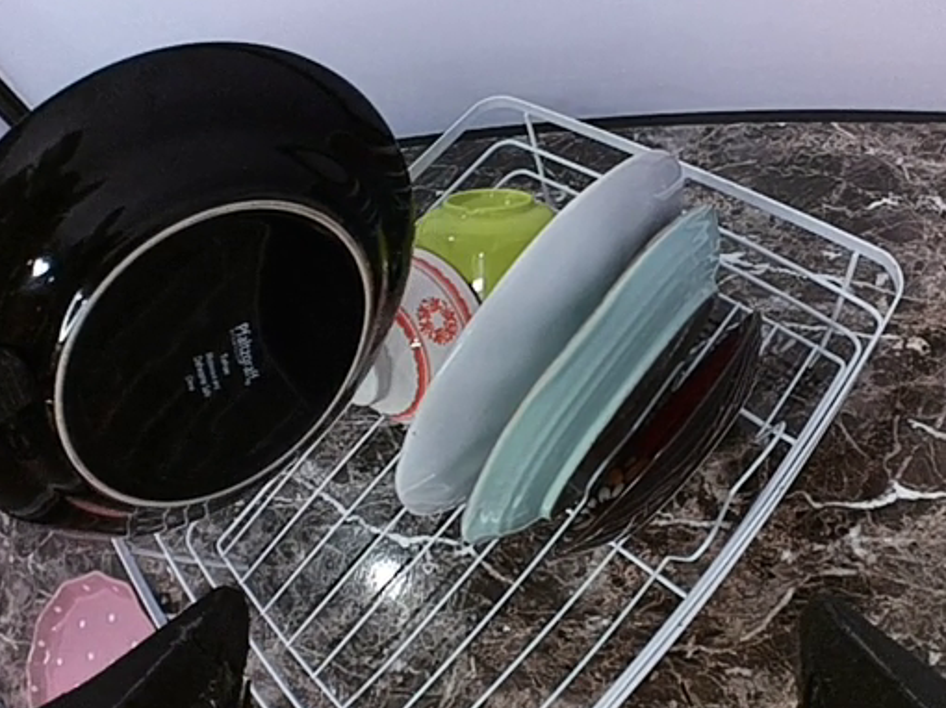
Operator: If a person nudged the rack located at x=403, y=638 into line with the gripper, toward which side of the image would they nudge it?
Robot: right
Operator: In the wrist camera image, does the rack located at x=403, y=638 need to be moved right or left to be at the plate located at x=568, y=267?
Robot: right
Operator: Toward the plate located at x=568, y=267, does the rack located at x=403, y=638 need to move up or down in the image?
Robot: up
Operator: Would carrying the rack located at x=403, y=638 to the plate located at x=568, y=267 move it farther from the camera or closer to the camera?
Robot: closer
